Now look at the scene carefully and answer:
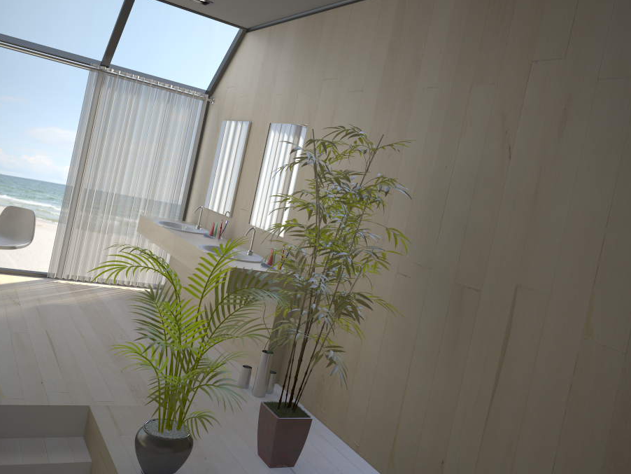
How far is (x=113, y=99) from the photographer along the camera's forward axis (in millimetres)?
5855

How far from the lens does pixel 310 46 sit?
15.5ft

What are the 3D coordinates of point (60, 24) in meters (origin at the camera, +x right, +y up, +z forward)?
(-6.22, 5.18, 14.70)

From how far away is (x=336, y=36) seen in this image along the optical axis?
439cm

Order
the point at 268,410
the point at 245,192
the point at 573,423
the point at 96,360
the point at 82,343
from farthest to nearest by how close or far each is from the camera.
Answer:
1. the point at 245,192
2. the point at 82,343
3. the point at 96,360
4. the point at 268,410
5. the point at 573,423

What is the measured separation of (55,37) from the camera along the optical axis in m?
14.7

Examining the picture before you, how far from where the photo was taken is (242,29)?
19.2 ft

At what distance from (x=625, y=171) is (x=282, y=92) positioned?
313 cm

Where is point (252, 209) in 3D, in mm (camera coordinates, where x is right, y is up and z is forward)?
(-532, 230, 5187)

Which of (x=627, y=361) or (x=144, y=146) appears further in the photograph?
(x=144, y=146)

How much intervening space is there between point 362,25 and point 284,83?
1073 millimetres

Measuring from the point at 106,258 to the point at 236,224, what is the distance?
5.16 ft

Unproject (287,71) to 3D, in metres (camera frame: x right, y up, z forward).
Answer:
(-0.23, 1.35, 4.99)

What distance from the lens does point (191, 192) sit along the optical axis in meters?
6.52

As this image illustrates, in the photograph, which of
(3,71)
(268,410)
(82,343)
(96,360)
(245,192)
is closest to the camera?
(268,410)

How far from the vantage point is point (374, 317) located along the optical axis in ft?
11.7

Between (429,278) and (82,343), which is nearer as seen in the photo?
(429,278)

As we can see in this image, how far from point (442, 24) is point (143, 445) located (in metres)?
2.63

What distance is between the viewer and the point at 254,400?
3992 millimetres

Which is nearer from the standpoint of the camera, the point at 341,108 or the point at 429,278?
the point at 429,278

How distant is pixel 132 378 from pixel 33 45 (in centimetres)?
344

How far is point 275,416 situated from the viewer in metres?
3.10

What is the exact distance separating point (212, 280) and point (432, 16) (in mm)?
1989
